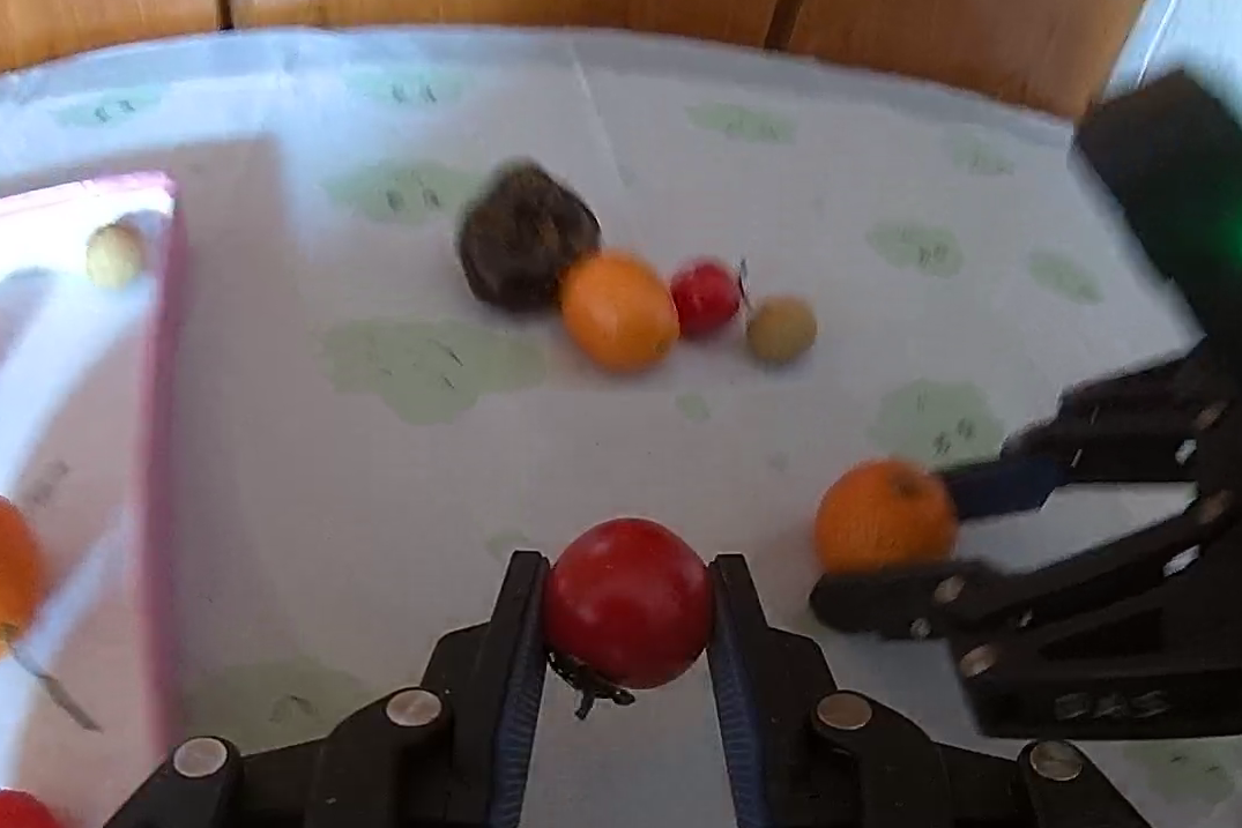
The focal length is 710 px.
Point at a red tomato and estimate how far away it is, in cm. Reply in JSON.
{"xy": [626, 603], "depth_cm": 10.1}
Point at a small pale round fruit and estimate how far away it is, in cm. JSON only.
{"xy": [112, 255], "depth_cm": 18.7}
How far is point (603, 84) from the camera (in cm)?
36.6
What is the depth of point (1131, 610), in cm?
9.8
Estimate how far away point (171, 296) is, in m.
0.189
